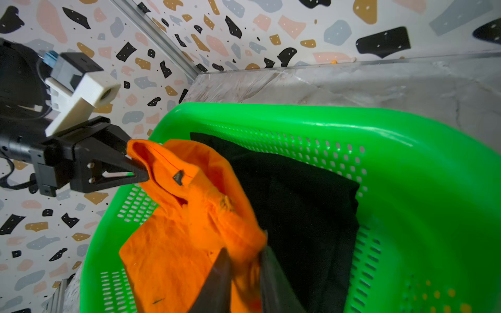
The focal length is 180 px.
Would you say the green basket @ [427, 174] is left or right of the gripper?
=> Right
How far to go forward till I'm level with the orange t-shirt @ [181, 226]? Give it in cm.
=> Around 10.7 cm
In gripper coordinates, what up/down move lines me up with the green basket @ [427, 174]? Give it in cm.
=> Up 3.9 cm
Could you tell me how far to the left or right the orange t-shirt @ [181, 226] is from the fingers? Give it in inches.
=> Left 3.5 in
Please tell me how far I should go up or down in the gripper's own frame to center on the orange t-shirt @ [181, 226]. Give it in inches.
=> Down 3.8 in
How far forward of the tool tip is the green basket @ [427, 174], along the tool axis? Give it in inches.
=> Around 0.6 in
